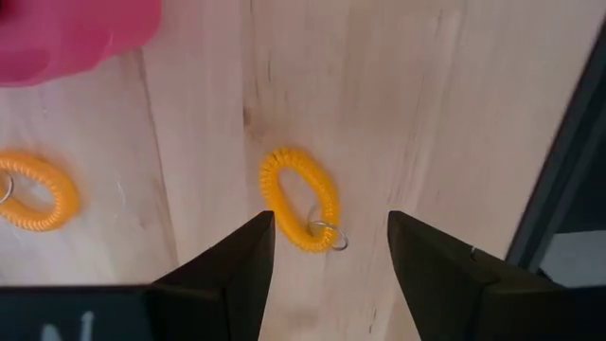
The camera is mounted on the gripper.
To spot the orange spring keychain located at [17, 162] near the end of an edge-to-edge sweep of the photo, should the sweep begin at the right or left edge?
Right

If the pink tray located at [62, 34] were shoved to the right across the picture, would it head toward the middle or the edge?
The middle

